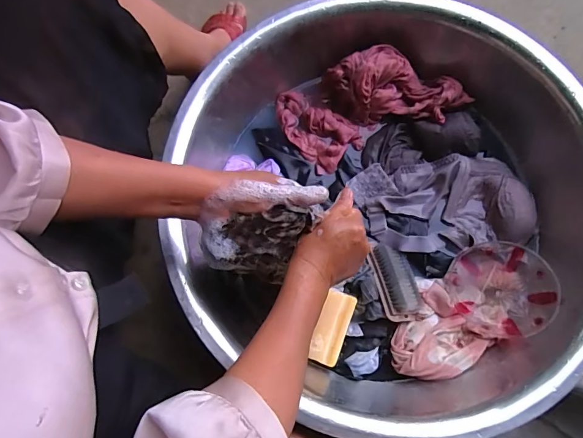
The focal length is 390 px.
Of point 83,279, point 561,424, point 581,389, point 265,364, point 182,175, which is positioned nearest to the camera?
point 83,279

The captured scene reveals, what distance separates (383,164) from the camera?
2.188ft

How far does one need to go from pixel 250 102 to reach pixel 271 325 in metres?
0.435

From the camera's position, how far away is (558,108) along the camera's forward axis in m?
0.620

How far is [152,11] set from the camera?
550mm

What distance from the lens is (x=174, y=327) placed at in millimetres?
668

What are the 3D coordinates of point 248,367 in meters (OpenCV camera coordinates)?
(-0.037, 0.129, 0.340)

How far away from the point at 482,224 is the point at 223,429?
21.16 inches

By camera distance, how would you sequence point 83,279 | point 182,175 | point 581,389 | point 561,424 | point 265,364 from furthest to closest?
point 561,424, point 581,389, point 182,175, point 265,364, point 83,279

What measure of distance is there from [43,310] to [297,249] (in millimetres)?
255

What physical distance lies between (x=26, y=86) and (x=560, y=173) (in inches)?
30.19

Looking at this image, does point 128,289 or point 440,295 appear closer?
point 128,289

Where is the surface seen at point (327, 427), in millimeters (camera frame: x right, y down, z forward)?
(44, 251, 474)

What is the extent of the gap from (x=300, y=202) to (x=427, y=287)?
309 mm

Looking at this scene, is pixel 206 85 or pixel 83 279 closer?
pixel 83 279

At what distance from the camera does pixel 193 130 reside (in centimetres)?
59.6

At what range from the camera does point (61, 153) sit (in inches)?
13.56

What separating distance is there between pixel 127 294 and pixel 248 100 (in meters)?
0.436

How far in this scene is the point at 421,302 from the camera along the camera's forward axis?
0.603m

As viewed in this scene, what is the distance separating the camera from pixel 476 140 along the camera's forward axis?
0.653m

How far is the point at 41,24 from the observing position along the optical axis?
36.3cm

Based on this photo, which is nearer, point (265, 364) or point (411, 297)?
point (265, 364)

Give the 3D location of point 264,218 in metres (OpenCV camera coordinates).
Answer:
(-0.029, -0.001, 0.426)
